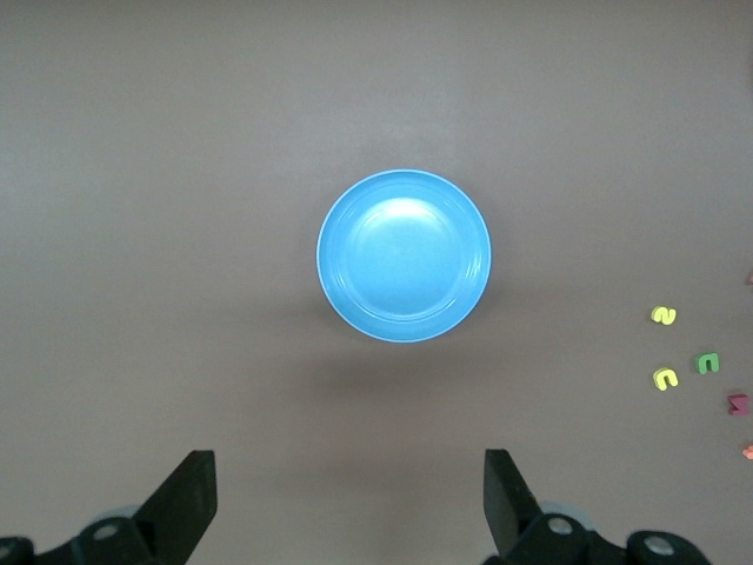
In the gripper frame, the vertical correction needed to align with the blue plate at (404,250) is 3 inches up.
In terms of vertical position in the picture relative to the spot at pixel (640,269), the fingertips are further down.
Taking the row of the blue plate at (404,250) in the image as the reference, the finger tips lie below it.
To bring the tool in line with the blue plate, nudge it right.
